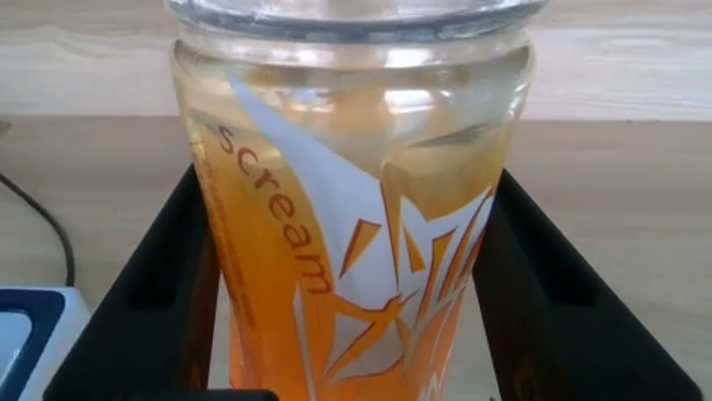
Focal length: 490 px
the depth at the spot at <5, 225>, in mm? 363 millimeters
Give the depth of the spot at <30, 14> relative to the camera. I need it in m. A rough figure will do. 0.43 meters
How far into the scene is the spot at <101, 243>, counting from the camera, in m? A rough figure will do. 0.35 meters
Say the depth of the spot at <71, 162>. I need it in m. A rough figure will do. 0.43 meters
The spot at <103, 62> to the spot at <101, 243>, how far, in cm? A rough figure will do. 22 centimeters
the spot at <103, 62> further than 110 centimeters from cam No
